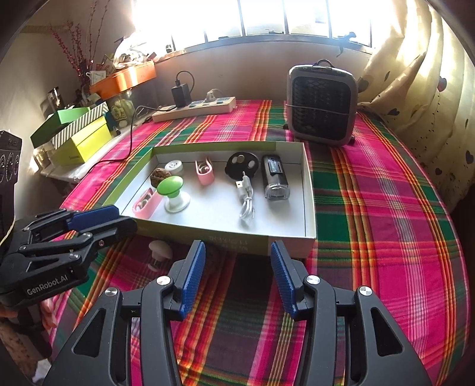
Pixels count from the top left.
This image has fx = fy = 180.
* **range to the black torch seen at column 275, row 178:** 19.8 centimeters.
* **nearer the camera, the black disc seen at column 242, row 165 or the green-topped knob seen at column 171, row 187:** The green-topped knob.
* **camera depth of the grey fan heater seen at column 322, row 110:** 23.5 centimeters.
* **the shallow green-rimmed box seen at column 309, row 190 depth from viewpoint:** 17.1 centimeters.
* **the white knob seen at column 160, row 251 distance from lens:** 15.5 centimeters.
